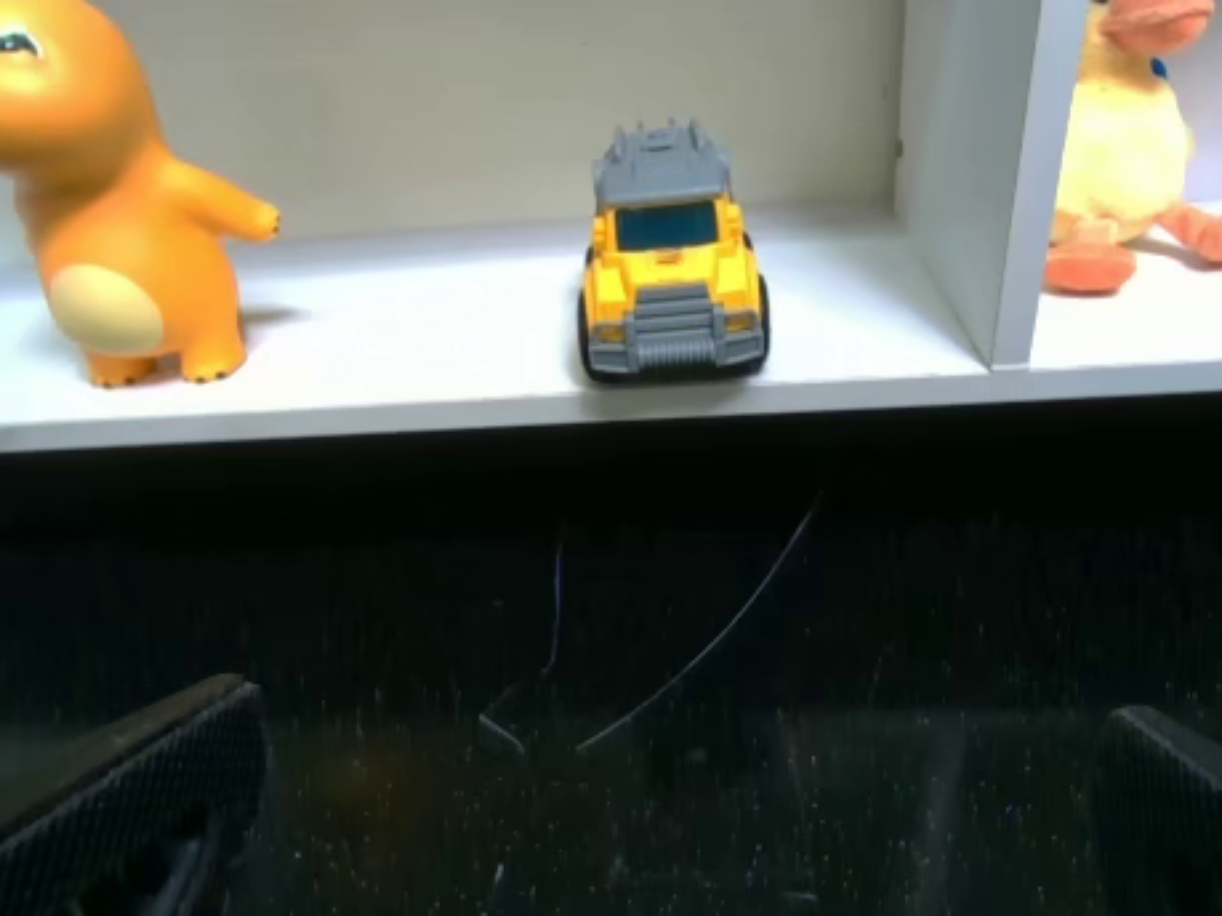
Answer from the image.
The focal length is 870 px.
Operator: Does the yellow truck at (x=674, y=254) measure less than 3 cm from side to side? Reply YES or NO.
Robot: NO
